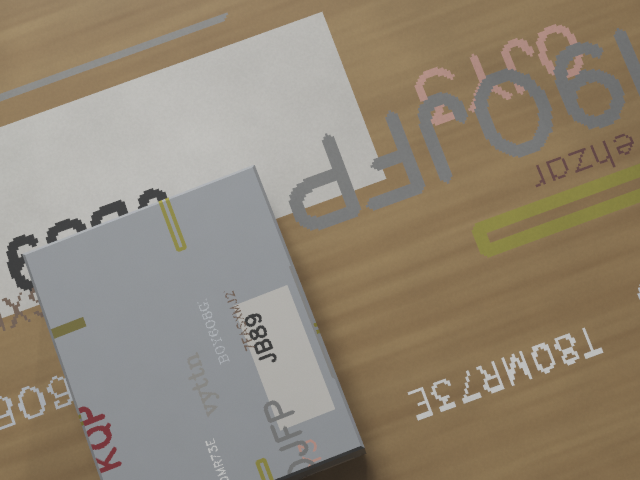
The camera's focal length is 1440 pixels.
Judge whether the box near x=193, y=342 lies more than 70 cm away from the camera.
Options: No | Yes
No

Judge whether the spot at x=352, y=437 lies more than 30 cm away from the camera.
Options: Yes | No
Yes

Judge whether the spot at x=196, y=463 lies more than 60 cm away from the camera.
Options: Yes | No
No

